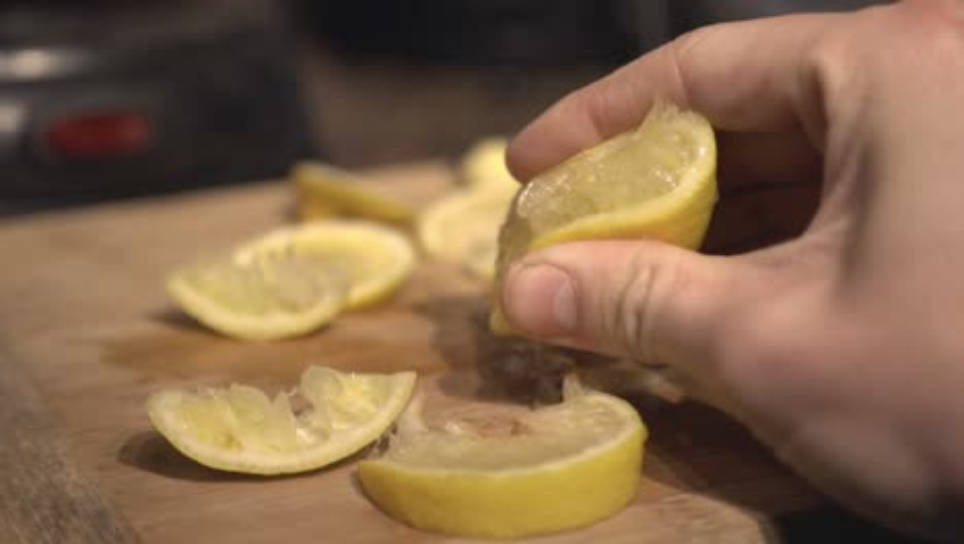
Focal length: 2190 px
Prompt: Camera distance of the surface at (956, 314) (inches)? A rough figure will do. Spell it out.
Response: nineteen inches

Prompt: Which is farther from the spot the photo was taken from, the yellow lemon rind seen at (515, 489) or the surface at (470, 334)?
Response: the surface at (470, 334)

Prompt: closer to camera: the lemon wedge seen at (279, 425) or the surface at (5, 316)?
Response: the lemon wedge seen at (279, 425)

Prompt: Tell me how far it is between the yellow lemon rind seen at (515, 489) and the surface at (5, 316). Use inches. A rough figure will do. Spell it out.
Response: nine inches

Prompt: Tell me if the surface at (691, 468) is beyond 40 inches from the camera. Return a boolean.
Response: false

